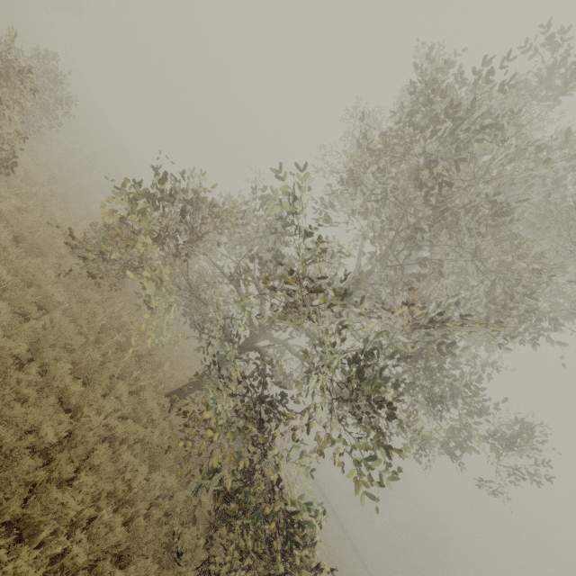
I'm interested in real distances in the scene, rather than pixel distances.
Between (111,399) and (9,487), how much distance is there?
3.45 meters

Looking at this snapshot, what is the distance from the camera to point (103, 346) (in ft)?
28.1

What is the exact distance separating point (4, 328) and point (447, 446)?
13.5m

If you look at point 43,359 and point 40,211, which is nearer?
point 43,359

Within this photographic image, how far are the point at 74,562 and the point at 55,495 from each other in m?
1.34

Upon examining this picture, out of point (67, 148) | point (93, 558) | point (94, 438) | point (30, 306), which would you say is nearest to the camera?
point (93, 558)

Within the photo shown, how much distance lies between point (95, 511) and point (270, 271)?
6664 mm

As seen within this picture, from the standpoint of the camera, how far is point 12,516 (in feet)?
14.6

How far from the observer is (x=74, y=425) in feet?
21.7

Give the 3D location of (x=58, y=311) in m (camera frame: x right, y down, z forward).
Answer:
(-6.30, 0.65, 7.89)

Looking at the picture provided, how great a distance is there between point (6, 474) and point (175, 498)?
4690 mm

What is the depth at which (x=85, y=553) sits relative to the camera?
16.6 ft

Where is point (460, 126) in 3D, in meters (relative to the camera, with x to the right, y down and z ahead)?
(2.75, -2.58, 4.59)

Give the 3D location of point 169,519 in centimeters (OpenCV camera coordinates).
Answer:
(-318, 622, 773)

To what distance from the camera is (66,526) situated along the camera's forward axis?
525cm

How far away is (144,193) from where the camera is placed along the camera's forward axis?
674 cm

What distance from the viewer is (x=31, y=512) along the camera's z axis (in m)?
4.61

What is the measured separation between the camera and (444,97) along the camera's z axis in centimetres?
515

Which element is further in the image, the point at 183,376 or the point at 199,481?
the point at 183,376

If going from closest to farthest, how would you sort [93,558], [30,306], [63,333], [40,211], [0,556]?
[0,556] → [93,558] → [30,306] → [63,333] → [40,211]

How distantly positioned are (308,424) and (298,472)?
2.20 m

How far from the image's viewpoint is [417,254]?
1184 centimetres

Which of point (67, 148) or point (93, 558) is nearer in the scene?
point (93, 558)
